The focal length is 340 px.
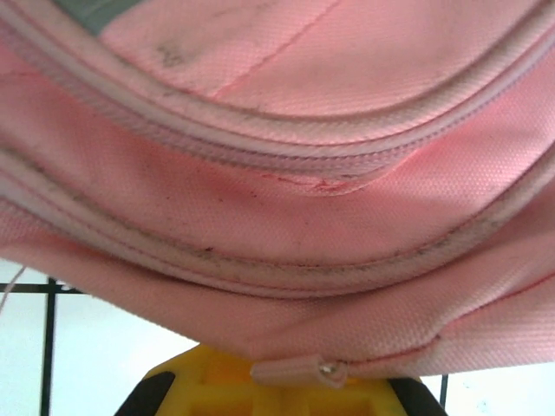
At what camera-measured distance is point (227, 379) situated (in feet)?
0.24

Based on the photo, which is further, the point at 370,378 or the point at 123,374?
the point at 123,374

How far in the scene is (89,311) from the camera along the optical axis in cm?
15.1

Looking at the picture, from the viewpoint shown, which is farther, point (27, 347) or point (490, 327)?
point (27, 347)

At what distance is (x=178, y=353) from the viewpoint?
0.523ft

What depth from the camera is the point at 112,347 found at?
0.505 ft

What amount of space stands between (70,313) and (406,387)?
14.6 centimetres

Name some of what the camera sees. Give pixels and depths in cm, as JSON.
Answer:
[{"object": "tiles", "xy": [95, 347], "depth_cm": 15.2}]

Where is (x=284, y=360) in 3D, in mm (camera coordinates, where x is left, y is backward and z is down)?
(-2, -67, 30)

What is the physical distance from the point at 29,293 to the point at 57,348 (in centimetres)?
2.7

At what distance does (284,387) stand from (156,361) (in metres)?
0.12

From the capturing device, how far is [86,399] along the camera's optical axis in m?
0.15

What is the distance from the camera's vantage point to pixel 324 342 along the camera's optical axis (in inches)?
2.67

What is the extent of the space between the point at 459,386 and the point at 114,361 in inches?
7.19

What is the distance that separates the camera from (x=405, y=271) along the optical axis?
7.7 cm

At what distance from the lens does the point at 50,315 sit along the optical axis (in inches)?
5.83

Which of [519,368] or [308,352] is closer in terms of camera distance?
[308,352]

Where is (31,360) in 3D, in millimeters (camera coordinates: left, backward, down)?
(106, -148, 66)
